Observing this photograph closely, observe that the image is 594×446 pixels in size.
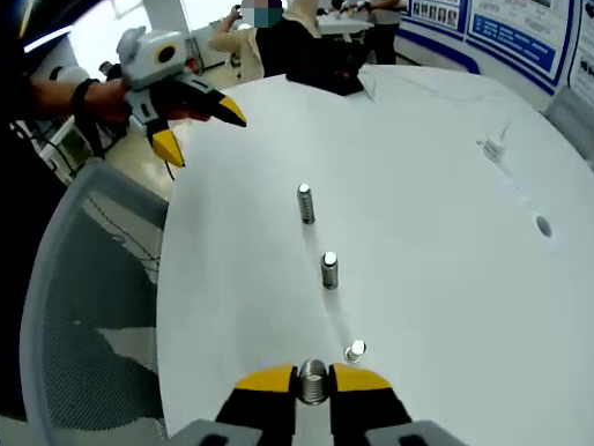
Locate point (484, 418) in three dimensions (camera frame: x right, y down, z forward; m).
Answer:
(0.191, 0.195, 0.128)

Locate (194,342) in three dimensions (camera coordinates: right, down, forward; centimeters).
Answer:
(-11.7, 12.9, 23.0)

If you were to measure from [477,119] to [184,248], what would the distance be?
66.7 cm

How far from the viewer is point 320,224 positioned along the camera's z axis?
299mm

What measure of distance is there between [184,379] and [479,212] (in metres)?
0.44

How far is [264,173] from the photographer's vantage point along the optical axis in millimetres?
372

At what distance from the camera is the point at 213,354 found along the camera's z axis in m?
0.22

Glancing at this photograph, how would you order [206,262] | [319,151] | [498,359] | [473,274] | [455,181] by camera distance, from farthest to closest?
[319,151], [455,181], [206,262], [473,274], [498,359]

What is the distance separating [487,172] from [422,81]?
419mm

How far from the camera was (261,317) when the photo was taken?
239 mm

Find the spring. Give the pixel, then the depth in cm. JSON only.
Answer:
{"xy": [312, 384], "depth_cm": 9.2}

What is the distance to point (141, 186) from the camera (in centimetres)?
33.8

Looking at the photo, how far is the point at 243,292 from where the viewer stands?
0.26m

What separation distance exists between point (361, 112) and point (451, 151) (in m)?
0.20

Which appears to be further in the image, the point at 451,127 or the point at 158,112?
the point at 451,127

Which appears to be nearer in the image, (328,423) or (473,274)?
(328,423)

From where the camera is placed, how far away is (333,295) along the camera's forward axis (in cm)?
24.3

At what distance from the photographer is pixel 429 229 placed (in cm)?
27.3

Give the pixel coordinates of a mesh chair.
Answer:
(91,312)
